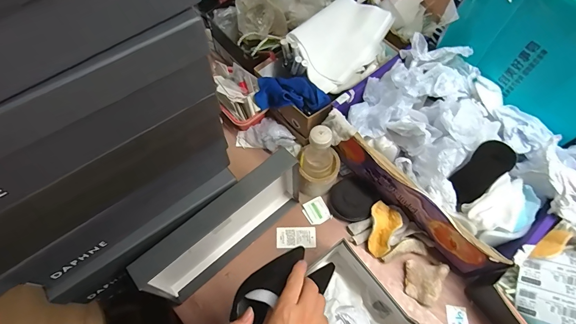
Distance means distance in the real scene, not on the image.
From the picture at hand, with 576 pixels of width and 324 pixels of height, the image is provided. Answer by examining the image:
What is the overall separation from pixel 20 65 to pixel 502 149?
0.65 meters

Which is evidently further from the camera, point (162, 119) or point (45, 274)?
point (45, 274)

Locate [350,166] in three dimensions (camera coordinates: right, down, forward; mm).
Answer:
(135, 10, 686)

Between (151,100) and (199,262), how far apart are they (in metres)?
0.41

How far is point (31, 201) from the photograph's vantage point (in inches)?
11.82

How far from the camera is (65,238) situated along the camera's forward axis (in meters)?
0.38

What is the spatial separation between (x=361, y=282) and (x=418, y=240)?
139 millimetres

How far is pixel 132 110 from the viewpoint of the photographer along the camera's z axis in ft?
0.97

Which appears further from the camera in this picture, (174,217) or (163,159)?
(174,217)

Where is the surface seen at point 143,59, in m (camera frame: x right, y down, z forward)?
(-0.119, -0.084, 0.263)

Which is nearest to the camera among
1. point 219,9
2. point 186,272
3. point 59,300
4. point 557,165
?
point 59,300

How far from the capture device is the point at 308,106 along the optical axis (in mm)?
683

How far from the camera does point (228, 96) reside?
2.284 ft

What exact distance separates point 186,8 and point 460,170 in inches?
20.96

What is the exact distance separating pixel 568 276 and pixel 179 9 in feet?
2.28

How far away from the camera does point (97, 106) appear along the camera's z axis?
26.7 centimetres

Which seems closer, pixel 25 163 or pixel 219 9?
pixel 25 163

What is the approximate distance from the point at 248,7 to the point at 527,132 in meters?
0.63

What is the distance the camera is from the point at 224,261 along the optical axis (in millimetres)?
633

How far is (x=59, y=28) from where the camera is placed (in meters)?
0.21

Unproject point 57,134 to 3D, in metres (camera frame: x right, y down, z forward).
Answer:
(-0.189, -0.023, 0.262)

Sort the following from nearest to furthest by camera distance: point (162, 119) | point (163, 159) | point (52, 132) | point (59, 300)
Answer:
point (52, 132), point (162, 119), point (163, 159), point (59, 300)

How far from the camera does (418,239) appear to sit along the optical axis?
620 mm
